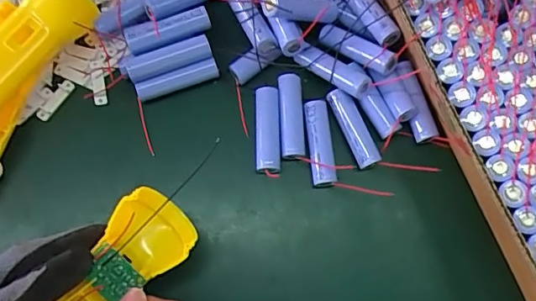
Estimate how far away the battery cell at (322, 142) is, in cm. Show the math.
Edges: (313, 100), (325, 185)
Actual size ~ 6.7 cm
Apparent size = sqrt((325 - 313)**2 + (185 - 100)**2) = 86 px
Focal length ~ 500 px
Depth = focal length * actual size / apparent size = 500 * 6.7 / 86 = 39.0 cm
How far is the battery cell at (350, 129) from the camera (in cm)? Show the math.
Edges: (335, 89), (371, 165)
Actual size ~ 6.7 cm
Apparent size = sqrt((371 - 335)**2 + (165 - 89)**2) = 84 px
Depth = focal length * actual size / apparent size = 500 * 6.7 / 84 = 39.9 cm
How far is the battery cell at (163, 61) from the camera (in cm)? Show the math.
Edges: (127, 73), (210, 45)
Actual size ~ 6.6 cm
Apparent size = sqrt((210 - 127)**2 + (73 - 45)**2) = 88 px
Depth = focal length * actual size / apparent size = 500 * 6.6 / 88 = 37.5 cm
